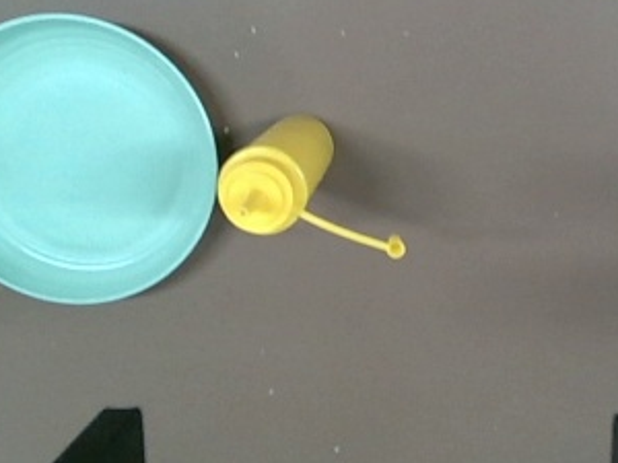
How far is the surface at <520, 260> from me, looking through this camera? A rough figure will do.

I'd say 0.57 meters.

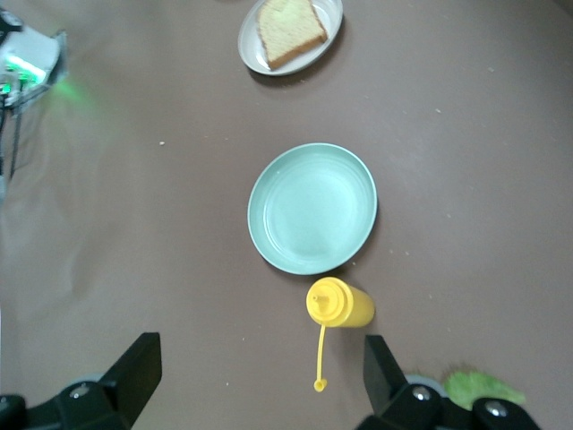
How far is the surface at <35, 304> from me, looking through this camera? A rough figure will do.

I'd say 0.72 meters.

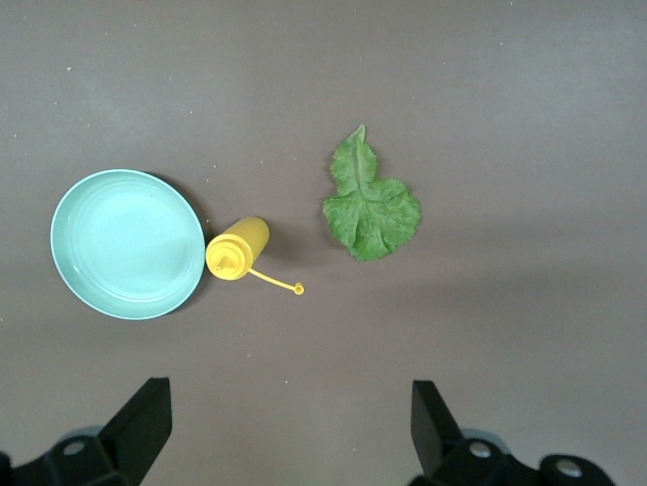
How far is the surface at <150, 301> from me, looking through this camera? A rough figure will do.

I'd say 0.55 meters.

